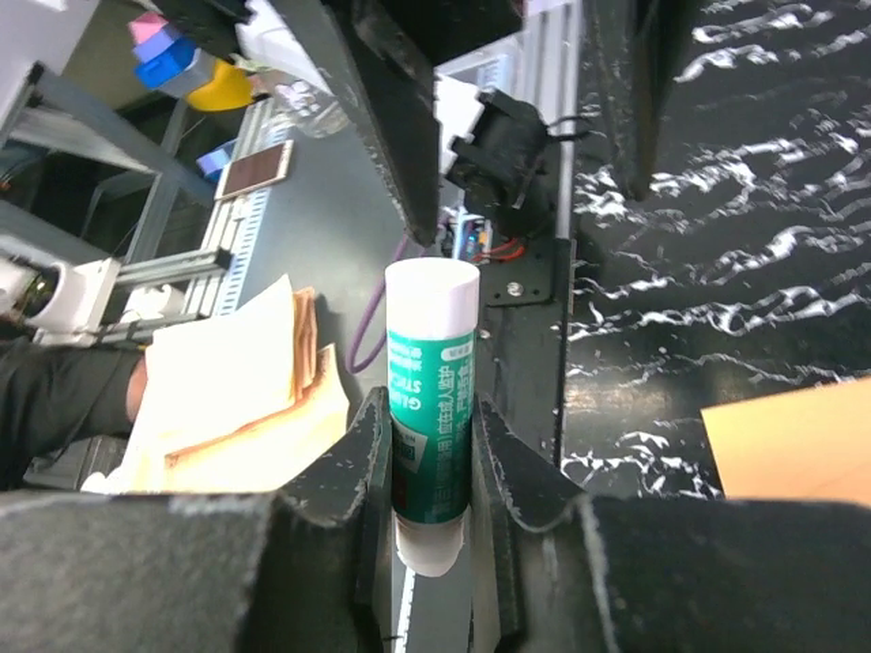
Input: I'd like to know the width of the glue stick @ 430,291. In millimeters, please.
Output: 17
Input: From the image, estimate how long the glue stick @ 430,291 really is. In millimeters, please.
Output: 77
Input: Which is more close to camera, the glue stick @ 430,291 or the white cap @ 428,547?
Output: glue stick
